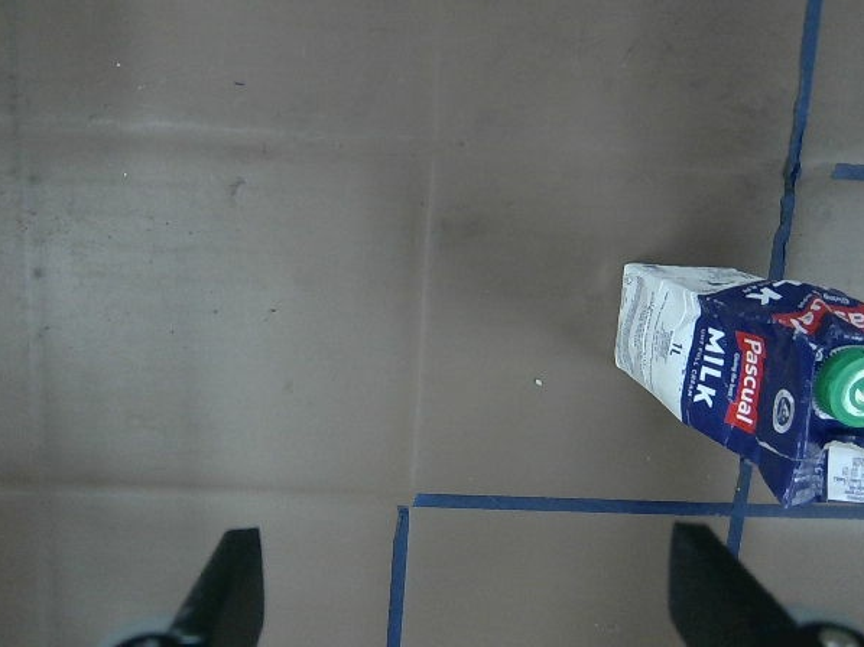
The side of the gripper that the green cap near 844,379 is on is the right.
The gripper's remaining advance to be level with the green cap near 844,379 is 101 mm.
